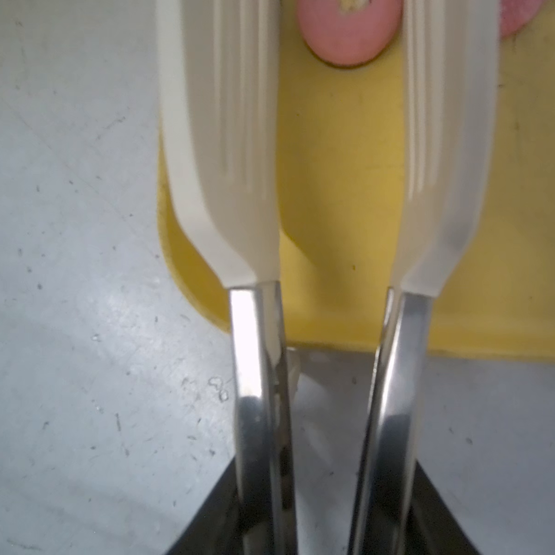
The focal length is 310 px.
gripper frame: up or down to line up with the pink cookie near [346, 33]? up
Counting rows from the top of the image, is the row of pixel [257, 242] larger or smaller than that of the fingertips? smaller
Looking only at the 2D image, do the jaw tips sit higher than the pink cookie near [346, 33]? no
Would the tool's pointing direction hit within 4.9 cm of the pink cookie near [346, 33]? no
